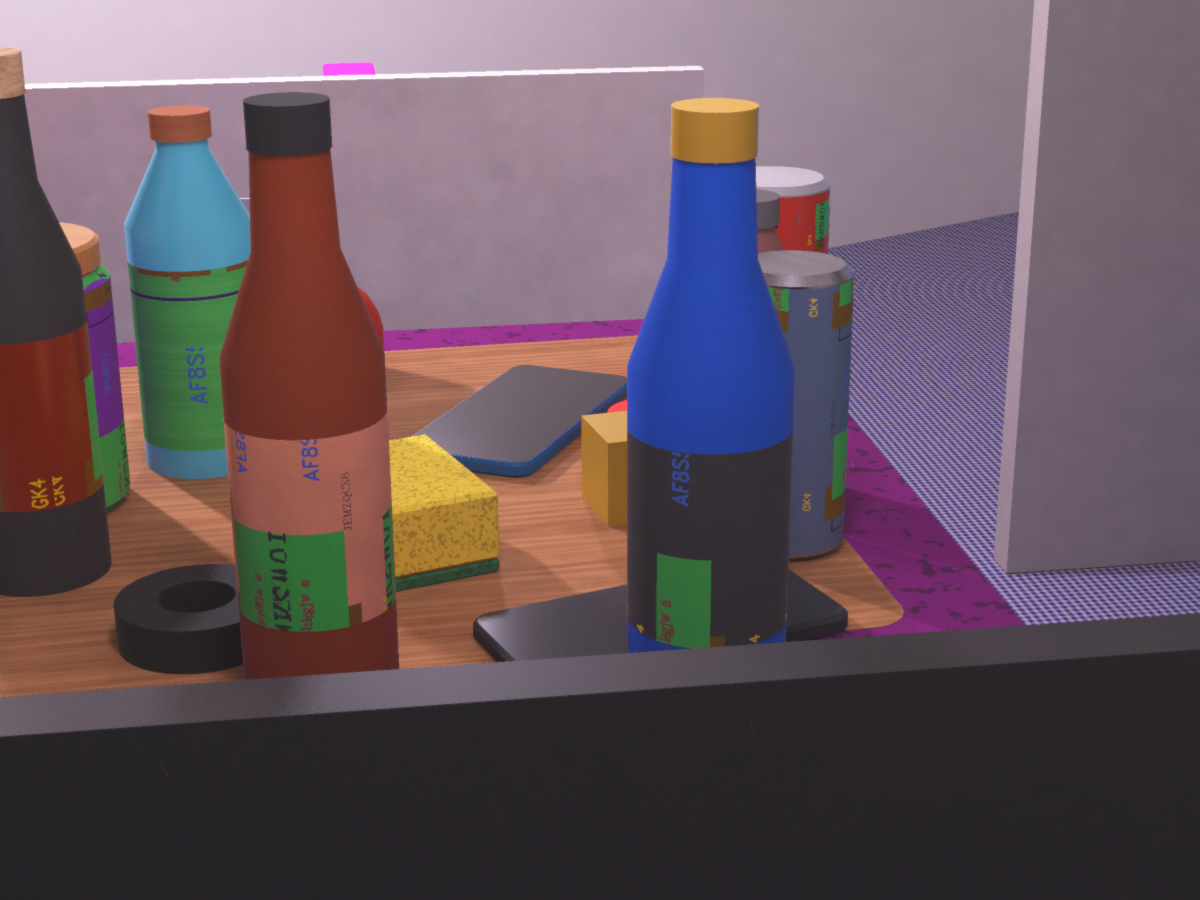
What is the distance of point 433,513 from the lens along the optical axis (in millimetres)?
815

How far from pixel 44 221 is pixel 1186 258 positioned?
2.367 metres

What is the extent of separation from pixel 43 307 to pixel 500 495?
24.9cm

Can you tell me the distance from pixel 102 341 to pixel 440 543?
0.198 m

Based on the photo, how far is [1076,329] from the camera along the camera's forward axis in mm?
2867

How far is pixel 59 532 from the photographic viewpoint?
812mm

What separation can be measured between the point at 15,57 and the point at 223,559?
23.9 centimetres

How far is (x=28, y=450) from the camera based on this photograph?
795 mm

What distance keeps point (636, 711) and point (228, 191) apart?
0.553m

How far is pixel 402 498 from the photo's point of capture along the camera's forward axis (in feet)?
2.684

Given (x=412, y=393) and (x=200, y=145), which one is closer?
(x=200, y=145)

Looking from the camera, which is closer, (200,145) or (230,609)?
(230,609)

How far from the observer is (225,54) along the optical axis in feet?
12.741

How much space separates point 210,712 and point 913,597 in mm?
440

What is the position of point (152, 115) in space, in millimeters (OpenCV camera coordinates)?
(-218, -163, 910)

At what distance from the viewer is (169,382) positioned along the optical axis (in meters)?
0.936

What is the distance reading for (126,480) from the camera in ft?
3.007

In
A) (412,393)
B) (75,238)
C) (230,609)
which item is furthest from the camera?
(412,393)

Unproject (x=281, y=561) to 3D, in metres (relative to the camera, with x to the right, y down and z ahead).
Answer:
(-0.116, 0.041, 0.681)

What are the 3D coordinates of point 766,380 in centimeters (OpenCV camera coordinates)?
(5.8, -2.4, 64.7)

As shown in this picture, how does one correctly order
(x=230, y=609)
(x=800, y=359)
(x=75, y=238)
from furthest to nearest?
(x=75, y=238), (x=800, y=359), (x=230, y=609)

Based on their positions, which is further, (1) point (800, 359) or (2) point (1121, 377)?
(2) point (1121, 377)

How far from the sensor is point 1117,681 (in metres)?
0.463
